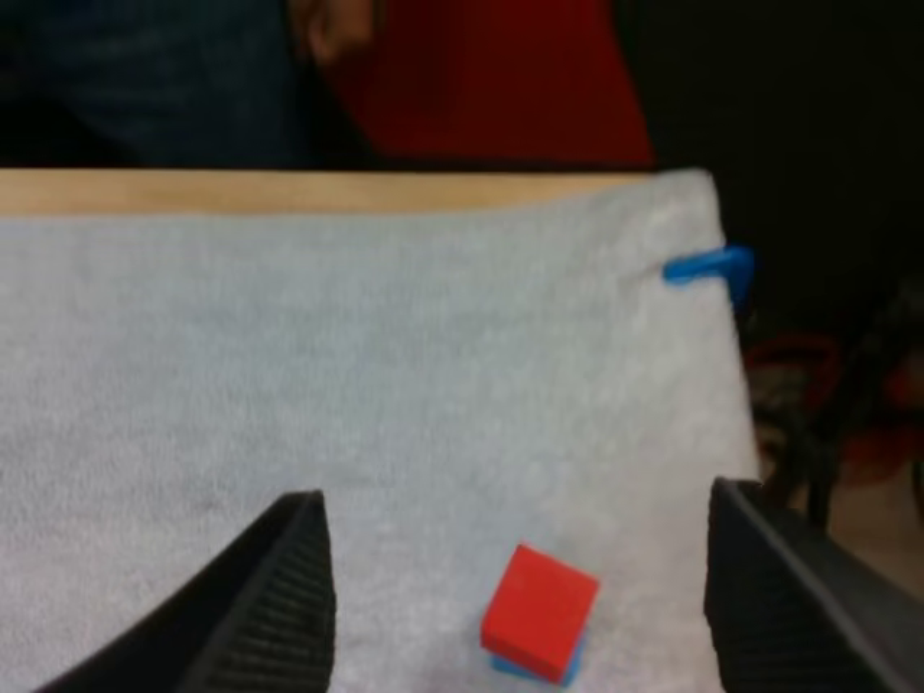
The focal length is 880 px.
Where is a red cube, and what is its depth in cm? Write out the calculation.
Location: (539, 609)
Endpoints: (516, 663), (562, 564)
Apparent size = sqrt((562 - 516)^2 + (663 - 564)^2) = 109 px
Real size: about 4.8 cm
Distance from the camera = focal length * real size / apparent size = 880 * 4.8 / 109 = 38.8 cm
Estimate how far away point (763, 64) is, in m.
0.864
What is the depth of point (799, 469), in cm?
94.9
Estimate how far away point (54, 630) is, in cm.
44.0
